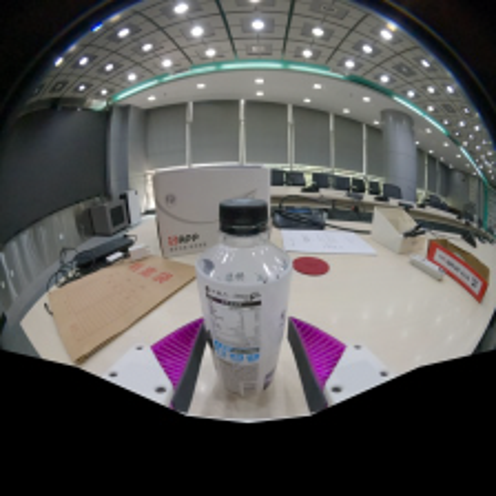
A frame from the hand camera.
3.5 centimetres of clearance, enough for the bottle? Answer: No.
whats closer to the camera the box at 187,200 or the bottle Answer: The bottle, I think.
